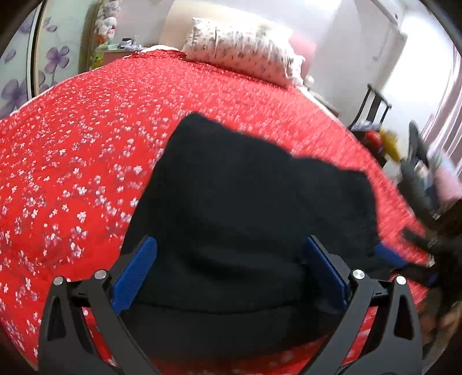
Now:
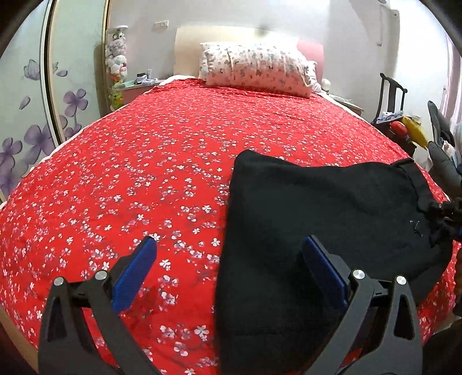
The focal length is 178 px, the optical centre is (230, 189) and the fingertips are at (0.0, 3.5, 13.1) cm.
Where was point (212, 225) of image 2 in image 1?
[137, 185]
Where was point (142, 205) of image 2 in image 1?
[81, 160]
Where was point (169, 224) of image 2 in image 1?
[98, 179]
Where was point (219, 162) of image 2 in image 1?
[167, 128]
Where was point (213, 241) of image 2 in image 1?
[132, 200]
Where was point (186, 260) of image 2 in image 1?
[100, 214]
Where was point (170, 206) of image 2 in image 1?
[105, 163]
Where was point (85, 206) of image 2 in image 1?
[34, 158]
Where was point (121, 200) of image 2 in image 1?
[65, 154]
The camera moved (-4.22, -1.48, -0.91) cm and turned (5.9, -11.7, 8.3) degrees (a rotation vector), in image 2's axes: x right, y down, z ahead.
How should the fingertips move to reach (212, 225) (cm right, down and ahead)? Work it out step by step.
Same point in image 1: (137, 185)
Lens distortion: too large to triangulate
Depth by eye ≈ 20.4 cm
Right of the camera ≈ -2.1 cm
Down from the camera ≈ 4.3 cm
From the fingertips = (right, down, depth) − fingertips = (-2.1, 4.3, 20.4) − (0.0, 3.5, 13.1) = (-2.1, 0.8, 7.3) cm
Is that point where the fingertips would close? no
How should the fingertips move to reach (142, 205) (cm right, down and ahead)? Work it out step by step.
Same point in image 1: (81, 160)
Lens distortion: too large to triangulate
Depth by eye ≈ 21.9 cm
Right of the camera ≈ -11.9 cm
Down from the camera ≈ 2.3 cm
From the fingertips = (right, down, depth) − fingertips = (-11.9, 2.3, 21.9) − (0.0, 3.5, 13.1) = (-11.9, -1.2, 8.8) cm
Is that point where the fingertips would close? no
